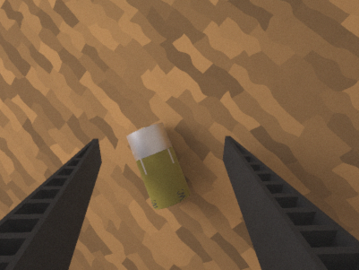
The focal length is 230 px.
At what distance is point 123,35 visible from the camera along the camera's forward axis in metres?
0.167

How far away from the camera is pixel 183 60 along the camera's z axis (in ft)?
0.519

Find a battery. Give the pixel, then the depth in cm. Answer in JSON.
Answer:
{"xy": [159, 166], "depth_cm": 14.2}

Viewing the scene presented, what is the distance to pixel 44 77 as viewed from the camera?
187 mm

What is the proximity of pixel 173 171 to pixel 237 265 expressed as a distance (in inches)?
3.08

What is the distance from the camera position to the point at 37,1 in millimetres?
183

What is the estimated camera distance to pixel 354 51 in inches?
5.33

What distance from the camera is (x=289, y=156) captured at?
0.486ft

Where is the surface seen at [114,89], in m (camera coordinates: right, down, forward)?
(-0.049, -0.035, 0.172)

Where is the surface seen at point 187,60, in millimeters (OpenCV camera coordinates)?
(5, -51, 158)

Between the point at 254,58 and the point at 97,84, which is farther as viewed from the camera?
the point at 97,84

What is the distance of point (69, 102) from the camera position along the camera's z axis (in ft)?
0.600

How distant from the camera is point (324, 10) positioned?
5.39 inches

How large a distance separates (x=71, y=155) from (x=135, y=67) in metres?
0.089

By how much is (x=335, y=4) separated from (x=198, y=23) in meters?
0.078

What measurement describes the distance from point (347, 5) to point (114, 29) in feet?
0.478
